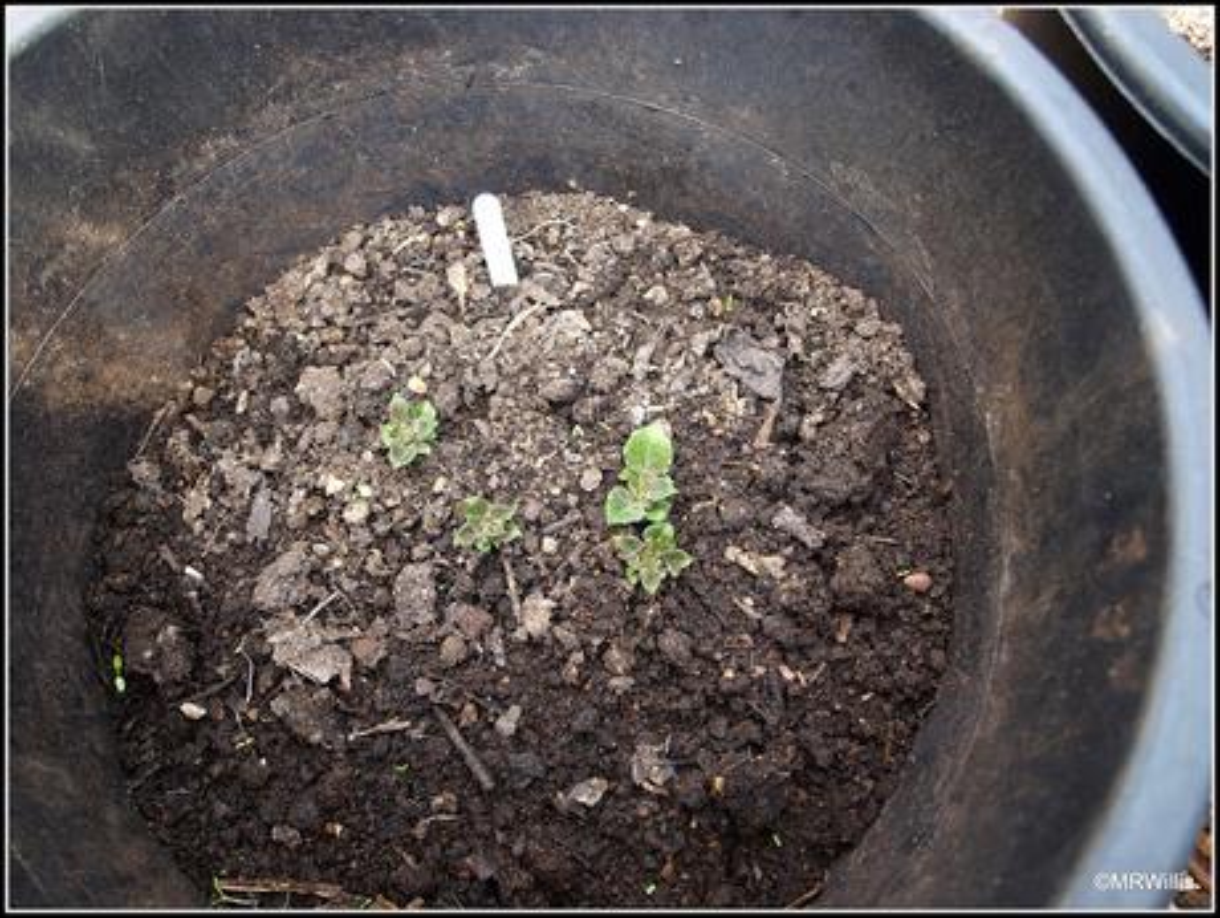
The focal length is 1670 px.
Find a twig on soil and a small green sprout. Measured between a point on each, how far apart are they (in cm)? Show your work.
Twig on soil: pixel (285, 887), depth ≈ 61.2 cm
Small green sprout: pixel (643, 478), depth ≈ 63.4 cm
Offset in the image plane ≈ 19.9 cm
Depth offset = 63.4 − 61.2 = 2.2 cm
Total distance = √(offset in the image plane² + depth offset²) = √(19.9² + 2.2²) = 20.0 cm
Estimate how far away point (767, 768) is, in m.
0.609
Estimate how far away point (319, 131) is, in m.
0.681
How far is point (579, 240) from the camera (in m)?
0.708
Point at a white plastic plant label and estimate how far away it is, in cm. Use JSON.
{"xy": [494, 240], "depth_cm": 69.5}
